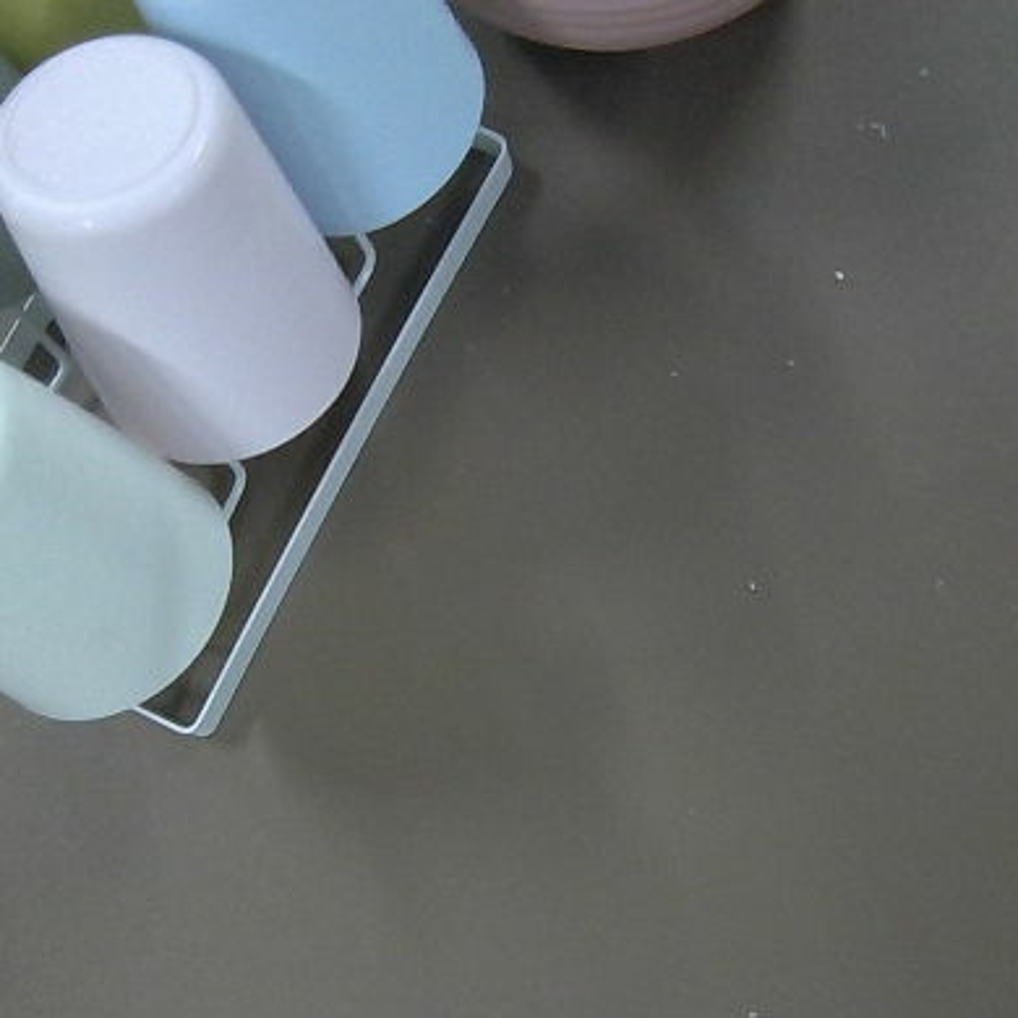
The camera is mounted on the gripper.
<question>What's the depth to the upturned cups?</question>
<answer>approx. 27.1 cm</answer>
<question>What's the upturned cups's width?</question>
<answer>approx. 6.4 cm</answer>
